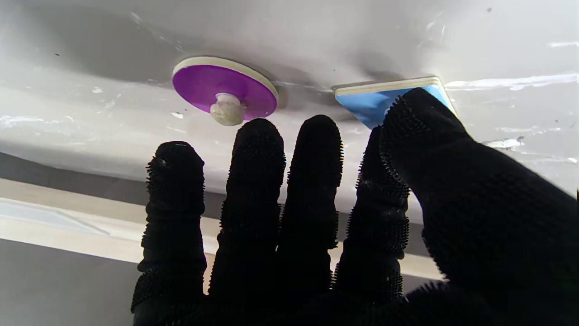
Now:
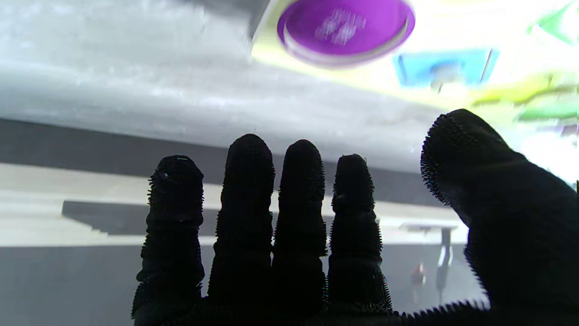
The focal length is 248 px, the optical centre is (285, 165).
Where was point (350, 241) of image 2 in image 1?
on the gripper
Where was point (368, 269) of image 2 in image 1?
on the gripper
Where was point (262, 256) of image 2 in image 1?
on the gripper
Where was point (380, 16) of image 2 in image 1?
out of view
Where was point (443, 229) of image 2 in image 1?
out of view
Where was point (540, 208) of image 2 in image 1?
on the gripper
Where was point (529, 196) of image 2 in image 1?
on the gripper
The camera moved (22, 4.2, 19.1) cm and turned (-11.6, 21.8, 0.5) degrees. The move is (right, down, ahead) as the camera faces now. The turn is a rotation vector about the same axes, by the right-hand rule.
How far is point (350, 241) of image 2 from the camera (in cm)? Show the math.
Same point in image 1: it moves with the camera, so can't triangulate
Estimated depth ≈ 10.0 cm
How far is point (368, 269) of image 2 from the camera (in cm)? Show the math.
Same point in image 1: it moves with the camera, so can't triangulate
Estimated depth ≈ 9.8 cm
